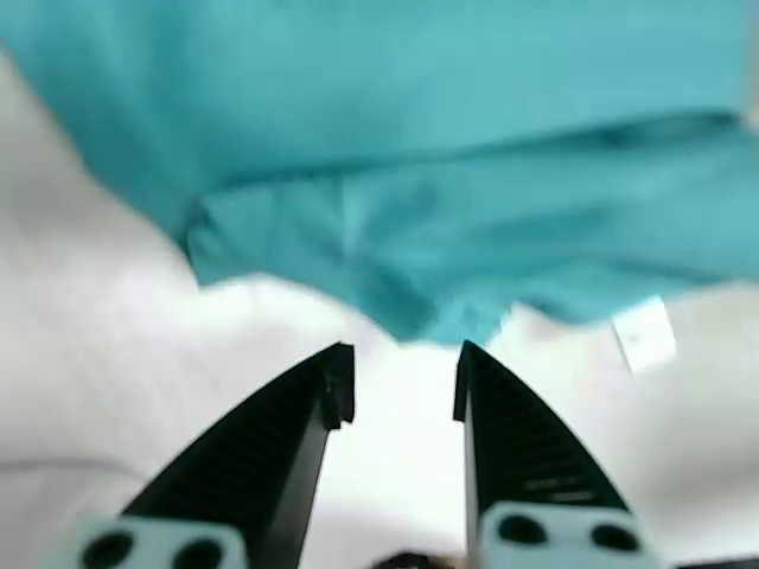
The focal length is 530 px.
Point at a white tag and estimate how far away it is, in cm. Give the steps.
Position in the image: (645, 334)
Edge pixels: (619, 345), (671, 326)
Span in pixels = sqrt((671 - 619)^2 + (345 - 326)^2) = 55 px
Real span ≈ 1.6 cm
Depth = focal length * real span / span in pixels = 530 * 1.6 / 55 = 15.4 cm
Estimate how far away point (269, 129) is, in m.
0.12
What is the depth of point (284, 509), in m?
0.09
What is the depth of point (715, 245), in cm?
14.6
